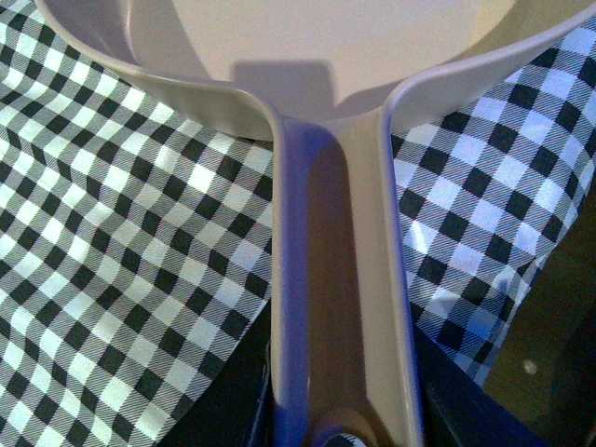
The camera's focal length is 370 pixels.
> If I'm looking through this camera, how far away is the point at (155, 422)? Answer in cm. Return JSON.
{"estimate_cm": 15.1}
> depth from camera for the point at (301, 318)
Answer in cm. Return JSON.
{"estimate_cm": 8.6}
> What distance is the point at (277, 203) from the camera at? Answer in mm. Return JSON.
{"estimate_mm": 88}
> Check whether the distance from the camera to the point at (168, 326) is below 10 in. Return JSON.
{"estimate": true}
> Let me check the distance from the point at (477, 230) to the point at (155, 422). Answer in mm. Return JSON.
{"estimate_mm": 153}
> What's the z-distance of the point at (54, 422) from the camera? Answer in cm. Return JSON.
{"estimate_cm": 16.5}
